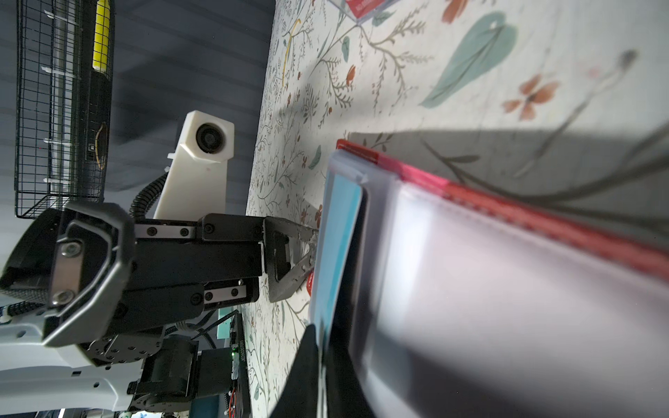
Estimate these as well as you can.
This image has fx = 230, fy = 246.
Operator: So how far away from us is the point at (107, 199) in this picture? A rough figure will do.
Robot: 54 centimeters
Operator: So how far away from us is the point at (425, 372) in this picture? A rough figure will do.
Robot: 7 centimeters
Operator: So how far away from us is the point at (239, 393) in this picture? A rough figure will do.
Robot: 35 centimeters
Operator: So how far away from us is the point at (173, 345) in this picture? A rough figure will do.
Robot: 36 centimeters
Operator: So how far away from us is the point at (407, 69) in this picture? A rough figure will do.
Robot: 11 centimeters
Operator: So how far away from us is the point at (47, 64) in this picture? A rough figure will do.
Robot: 44 centimeters
